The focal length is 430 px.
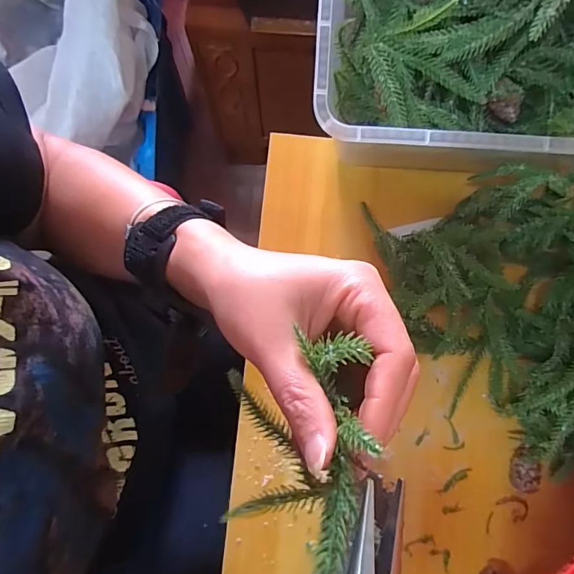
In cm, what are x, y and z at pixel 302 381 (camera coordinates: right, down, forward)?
(0.6, 3.7, 16.5)

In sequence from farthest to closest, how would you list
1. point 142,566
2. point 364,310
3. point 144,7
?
point 144,7 > point 142,566 > point 364,310

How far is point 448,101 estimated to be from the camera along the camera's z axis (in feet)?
1.048

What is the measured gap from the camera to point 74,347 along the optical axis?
22.7cm

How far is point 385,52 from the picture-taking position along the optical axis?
0.997 feet

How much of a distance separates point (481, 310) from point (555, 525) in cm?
18.8

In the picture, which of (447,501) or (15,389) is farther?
(447,501)

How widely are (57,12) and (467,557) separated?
957 mm

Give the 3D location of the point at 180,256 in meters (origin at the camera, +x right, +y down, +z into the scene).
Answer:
(-0.054, -0.015, 0.218)

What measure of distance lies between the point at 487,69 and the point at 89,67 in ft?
1.620

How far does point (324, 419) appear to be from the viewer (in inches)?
6.19

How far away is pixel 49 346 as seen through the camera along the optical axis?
21.2cm

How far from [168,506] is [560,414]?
0.354m

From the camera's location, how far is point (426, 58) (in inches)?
11.54

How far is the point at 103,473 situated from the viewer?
292mm

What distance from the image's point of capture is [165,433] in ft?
1.398

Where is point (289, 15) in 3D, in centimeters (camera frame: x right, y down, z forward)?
(0.4, -35.6, 55.8)

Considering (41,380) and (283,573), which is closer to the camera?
(41,380)

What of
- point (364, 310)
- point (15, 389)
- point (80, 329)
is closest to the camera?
point (364, 310)

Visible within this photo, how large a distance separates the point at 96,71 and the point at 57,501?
530 millimetres

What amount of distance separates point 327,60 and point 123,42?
433 millimetres

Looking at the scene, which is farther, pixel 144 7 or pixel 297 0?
pixel 144 7

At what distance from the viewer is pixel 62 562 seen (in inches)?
8.57
